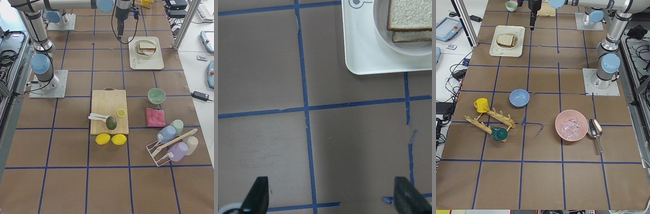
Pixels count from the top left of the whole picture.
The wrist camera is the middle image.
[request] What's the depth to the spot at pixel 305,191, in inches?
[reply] Roughly 19.6 inches from the viewpoint.
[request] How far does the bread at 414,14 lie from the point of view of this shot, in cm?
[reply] 45.2 centimetres or so.
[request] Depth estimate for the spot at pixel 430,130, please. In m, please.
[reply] Roughly 0.500 metres.
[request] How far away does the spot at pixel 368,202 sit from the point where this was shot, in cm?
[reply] It's about 50.6 centimetres away.
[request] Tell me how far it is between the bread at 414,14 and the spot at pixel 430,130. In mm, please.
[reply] Around 264 millimetres, point to point.
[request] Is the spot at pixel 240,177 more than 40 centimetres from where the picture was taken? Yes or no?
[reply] yes
